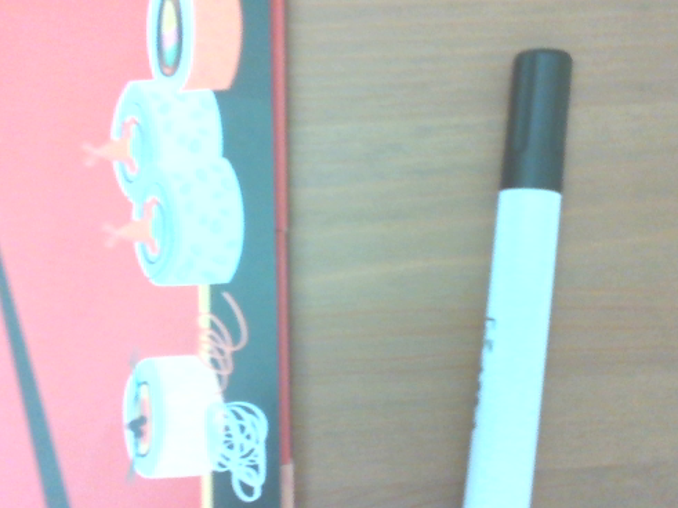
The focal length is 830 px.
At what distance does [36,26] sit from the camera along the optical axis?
0.700ft

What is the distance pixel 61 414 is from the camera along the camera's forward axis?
0.208 meters

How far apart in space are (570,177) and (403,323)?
60 millimetres

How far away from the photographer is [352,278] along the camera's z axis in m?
0.222

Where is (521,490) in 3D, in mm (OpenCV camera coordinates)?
(45, 59, 209)

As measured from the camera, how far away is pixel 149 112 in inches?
8.33

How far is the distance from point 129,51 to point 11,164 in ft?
0.134

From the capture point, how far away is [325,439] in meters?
0.221

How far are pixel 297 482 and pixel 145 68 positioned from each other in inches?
4.48

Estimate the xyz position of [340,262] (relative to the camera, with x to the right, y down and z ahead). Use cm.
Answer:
(0.0, 0.2, 22.2)

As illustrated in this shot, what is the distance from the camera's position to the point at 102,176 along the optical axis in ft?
0.693

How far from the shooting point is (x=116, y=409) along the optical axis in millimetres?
208

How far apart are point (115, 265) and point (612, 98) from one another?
14.0 cm

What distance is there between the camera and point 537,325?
212 mm

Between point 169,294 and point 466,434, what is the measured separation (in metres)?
0.086

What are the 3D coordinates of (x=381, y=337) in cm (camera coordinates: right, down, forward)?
(1.1, 2.2, 22.2)

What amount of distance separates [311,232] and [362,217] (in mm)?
14

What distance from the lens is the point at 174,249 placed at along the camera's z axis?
211 mm
